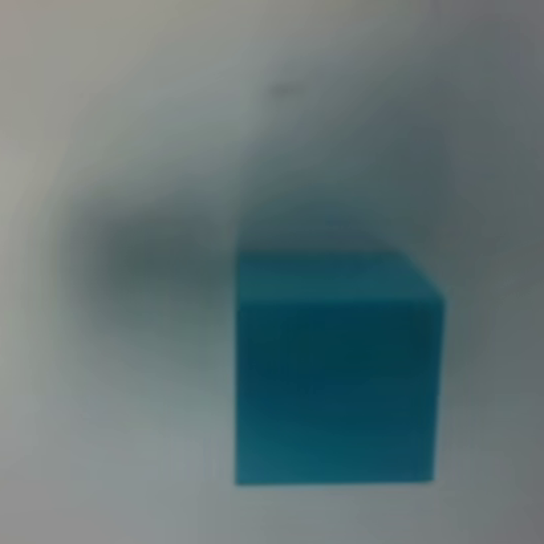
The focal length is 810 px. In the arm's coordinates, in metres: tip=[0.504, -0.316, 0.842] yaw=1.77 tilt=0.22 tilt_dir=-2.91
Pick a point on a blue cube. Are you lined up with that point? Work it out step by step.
Blue cube: at (341, 329)
Going straight down, the gripper lands at: (249, 396)
Offset right in the picture: about 0.018 m
Offset up in the picture: about 0.015 m
Picture right, in the arm's axes = (cos(yaw), sin(yaw)) = (cos(1.77), sin(1.77)) = (-0.198, 0.980)
Picture up, in the arm's axes = (-sin(yaw), cos(yaw)) = (-0.980, -0.198)
Move = offset right * picture right + offset up * picture up = 0.018 * (-0.198, 0.980) + 0.015 * (-0.980, -0.198) = (-0.018, 0.015) m
Goal = tip + move = (0.504, -0.316) + (-0.018, 0.015) = (0.486, -0.301) m
Distance to move = sqrt((-0.018)^2 + 0.015^2) = 0.023 m
Lined up (within 0.02 m)? 0.023 >= 0.02, so no
